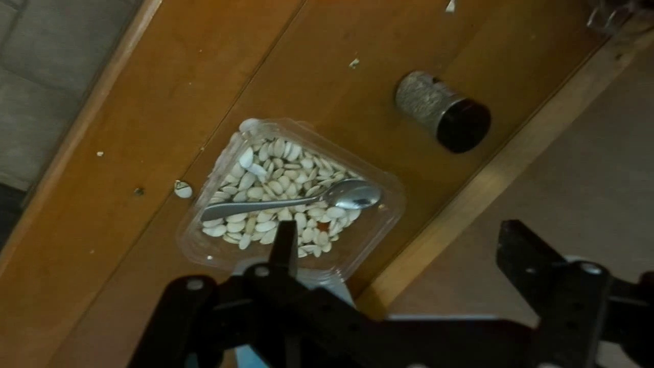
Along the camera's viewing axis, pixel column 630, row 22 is 37.4 centimeters out.
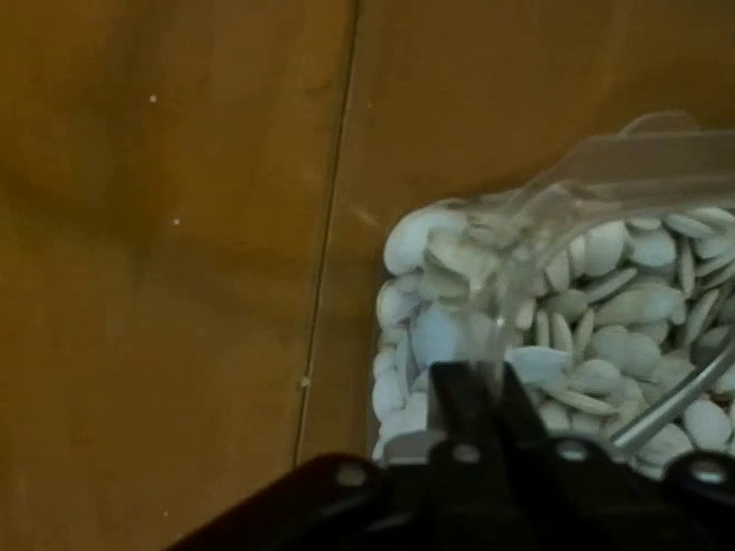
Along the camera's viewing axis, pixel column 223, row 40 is 17.5 centimeters out.
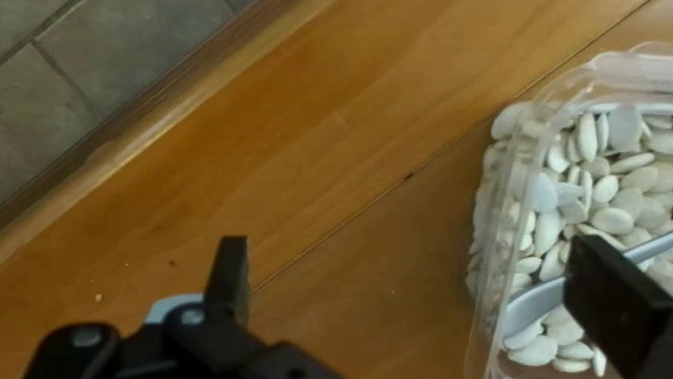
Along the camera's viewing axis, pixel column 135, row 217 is 25.2 centimeters out.
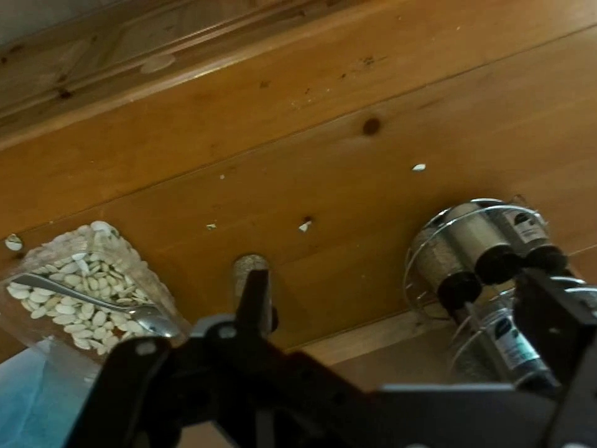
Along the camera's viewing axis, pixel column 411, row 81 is 42.5 centimeters out.
